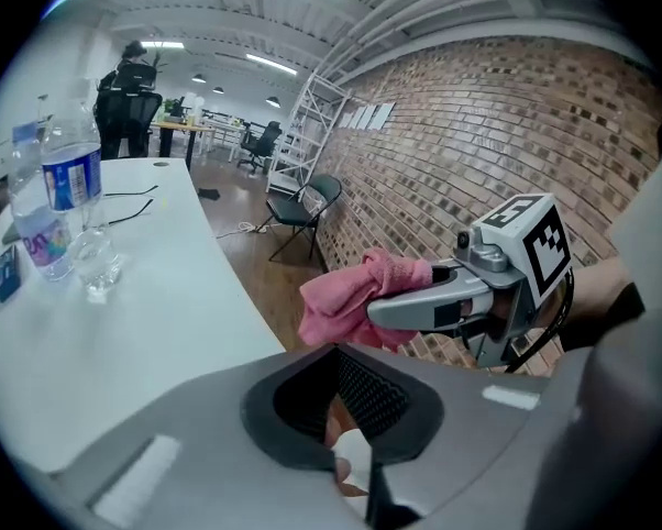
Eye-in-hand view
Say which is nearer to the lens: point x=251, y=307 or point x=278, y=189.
point x=251, y=307
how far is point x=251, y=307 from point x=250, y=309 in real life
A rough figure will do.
4 mm
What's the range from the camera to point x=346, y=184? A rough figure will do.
1534 mm
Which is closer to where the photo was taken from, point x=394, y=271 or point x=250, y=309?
point x=394, y=271
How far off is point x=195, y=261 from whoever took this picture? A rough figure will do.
229 mm
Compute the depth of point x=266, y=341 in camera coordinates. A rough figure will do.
204 mm
